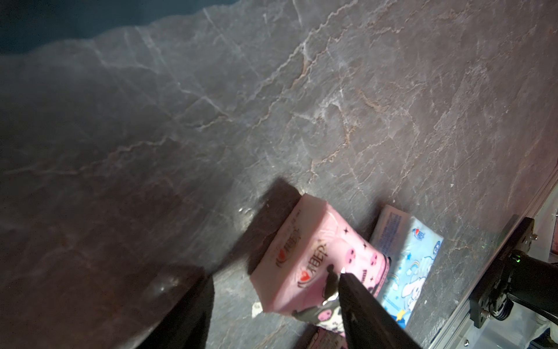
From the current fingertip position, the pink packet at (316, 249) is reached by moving 1.8 centimeters right, 1.9 centimeters up and 0.3 centimeters forward.
